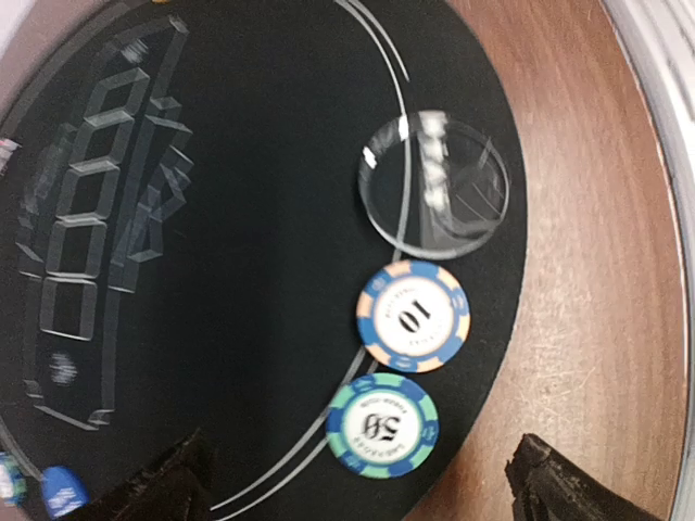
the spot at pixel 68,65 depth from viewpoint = 0.218 m
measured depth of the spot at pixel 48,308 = 0.171 m
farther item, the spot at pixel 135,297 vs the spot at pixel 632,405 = The spot at pixel 135,297
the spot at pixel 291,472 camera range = 0.133 m
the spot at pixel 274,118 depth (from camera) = 0.164 m
